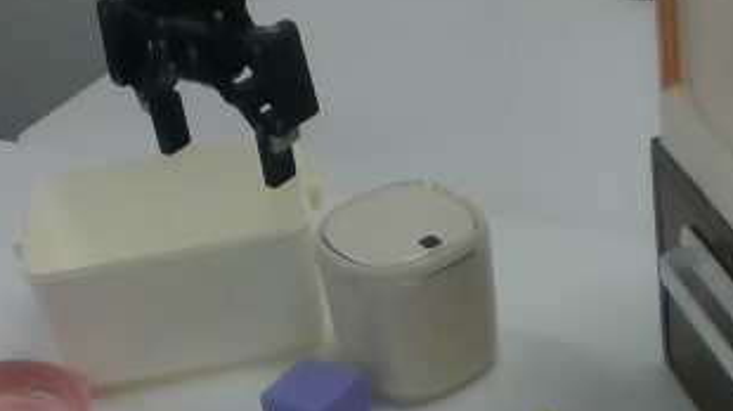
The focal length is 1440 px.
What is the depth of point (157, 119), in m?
0.89
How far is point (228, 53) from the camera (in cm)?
81.6
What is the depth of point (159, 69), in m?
0.85
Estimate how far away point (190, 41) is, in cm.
82.3
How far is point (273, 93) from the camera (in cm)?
80.9
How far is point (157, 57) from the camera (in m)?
0.85
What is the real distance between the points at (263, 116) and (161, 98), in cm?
9.8
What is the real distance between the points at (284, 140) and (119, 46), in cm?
12.3
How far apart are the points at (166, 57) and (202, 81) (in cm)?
2.5
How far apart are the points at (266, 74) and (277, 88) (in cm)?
1.0
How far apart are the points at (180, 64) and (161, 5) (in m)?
0.06
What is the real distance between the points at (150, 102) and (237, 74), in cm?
8.4
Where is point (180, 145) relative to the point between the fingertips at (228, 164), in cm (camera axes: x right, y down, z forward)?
-3.4, -1.4, 2.4
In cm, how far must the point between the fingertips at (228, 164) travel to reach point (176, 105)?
5.3
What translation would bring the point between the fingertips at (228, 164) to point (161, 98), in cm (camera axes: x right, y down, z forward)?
-4.1, -4.1, 0.1
